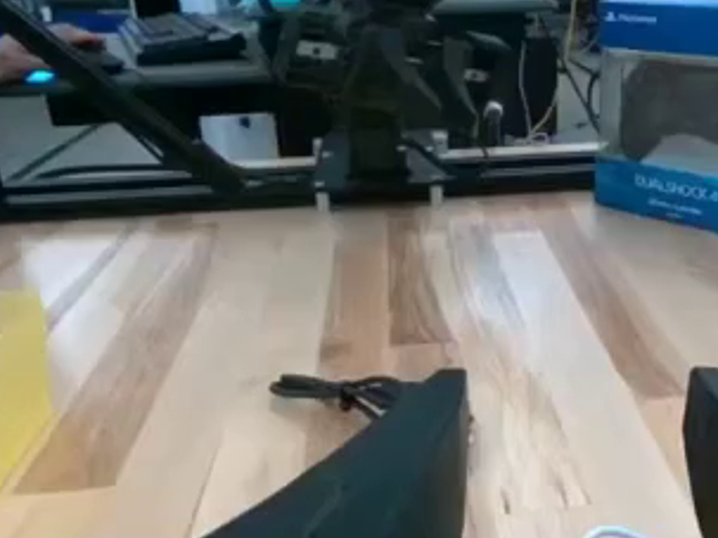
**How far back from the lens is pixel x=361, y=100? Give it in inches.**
Depth: 22.2 in.

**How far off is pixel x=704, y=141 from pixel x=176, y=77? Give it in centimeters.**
78.3 cm or so.

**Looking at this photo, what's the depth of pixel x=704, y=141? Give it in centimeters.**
About 61.0 cm from the camera.

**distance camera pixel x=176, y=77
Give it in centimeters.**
I'd say 115.0 cm.

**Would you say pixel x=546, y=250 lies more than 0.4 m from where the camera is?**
yes

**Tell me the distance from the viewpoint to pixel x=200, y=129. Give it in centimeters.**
The depth is 117.2 cm.

